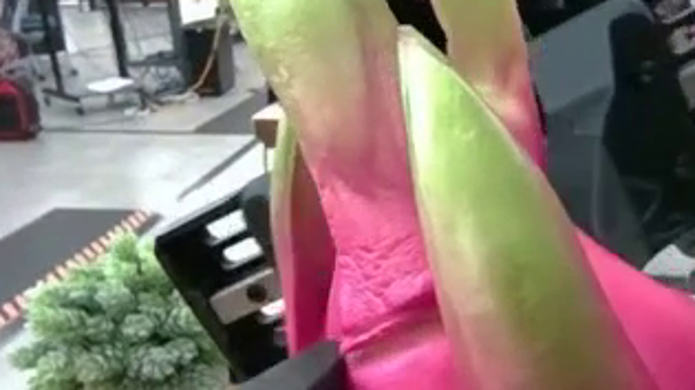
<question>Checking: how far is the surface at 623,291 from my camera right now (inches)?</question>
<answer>Its depth is about 3.5 in.</answer>
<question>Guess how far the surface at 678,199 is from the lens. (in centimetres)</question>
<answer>Roughly 18.3 cm.</answer>
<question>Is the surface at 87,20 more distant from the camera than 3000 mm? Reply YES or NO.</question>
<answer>YES</answer>
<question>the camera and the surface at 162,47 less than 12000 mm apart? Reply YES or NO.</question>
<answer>YES</answer>
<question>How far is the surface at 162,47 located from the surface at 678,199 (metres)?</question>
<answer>5.783 m</answer>
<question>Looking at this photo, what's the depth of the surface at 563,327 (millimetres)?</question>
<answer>78 mm.</answer>
